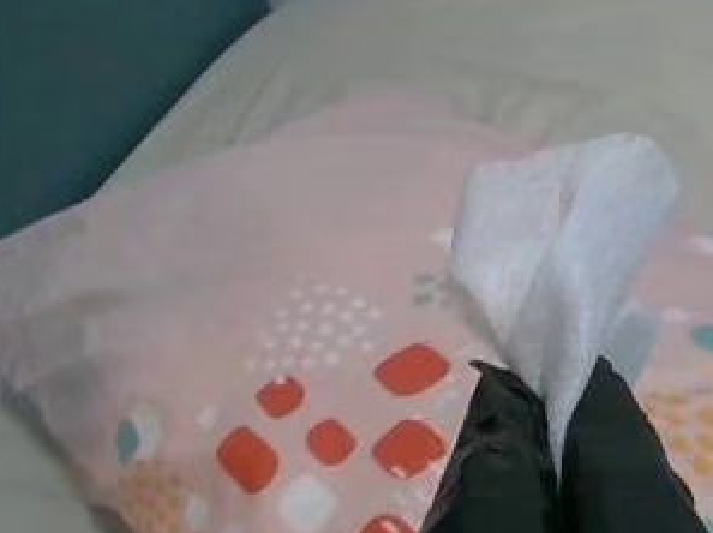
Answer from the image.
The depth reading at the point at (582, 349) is 90 mm.
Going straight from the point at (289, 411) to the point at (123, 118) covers 626 mm.
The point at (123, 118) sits 993 mm from the camera.
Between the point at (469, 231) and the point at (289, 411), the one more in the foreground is the point at (469, 231).
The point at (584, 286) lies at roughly 94 mm from the camera.
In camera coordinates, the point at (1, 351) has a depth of 627 mm.
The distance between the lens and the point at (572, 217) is 100 mm.
